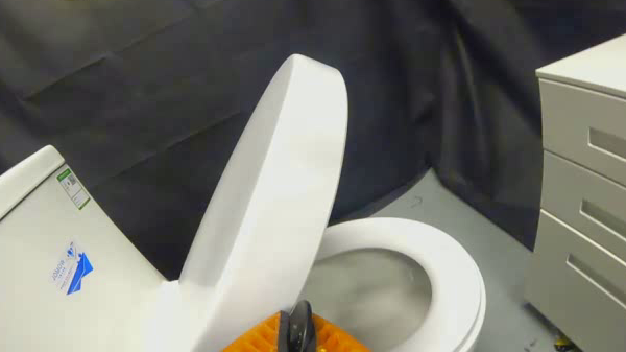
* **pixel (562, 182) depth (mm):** 416
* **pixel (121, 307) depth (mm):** 379
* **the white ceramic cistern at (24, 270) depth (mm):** 254
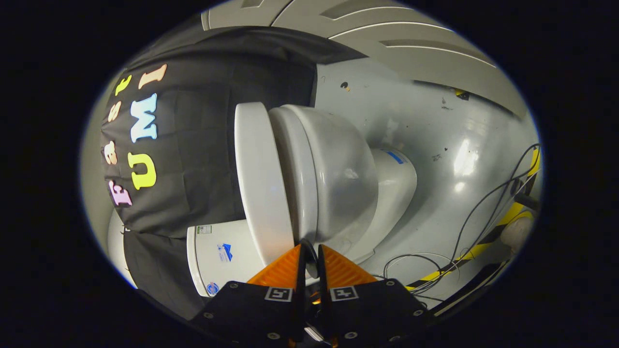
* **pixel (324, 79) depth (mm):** 675
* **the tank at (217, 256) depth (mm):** 384
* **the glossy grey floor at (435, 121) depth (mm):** 306
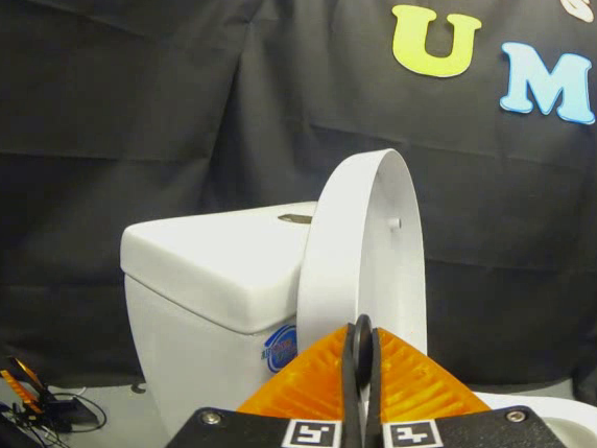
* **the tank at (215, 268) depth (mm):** 170
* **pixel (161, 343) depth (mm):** 204
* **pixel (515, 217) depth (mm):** 946
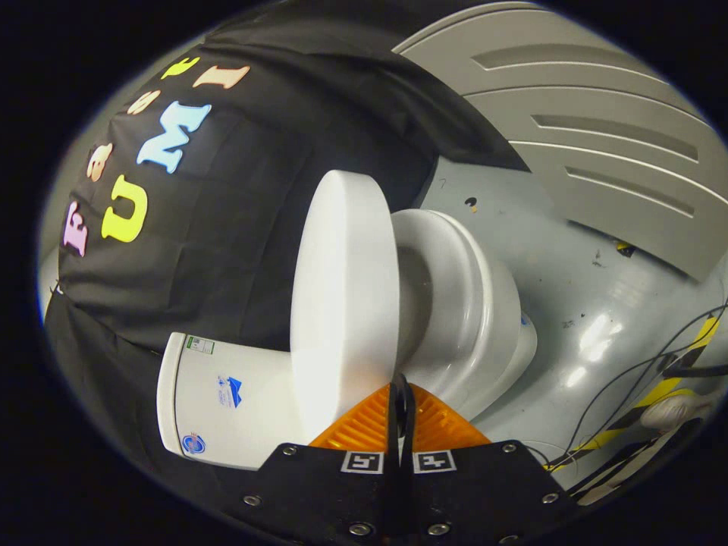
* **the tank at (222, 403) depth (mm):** 342
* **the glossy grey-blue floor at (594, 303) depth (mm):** 342
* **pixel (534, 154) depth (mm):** 279
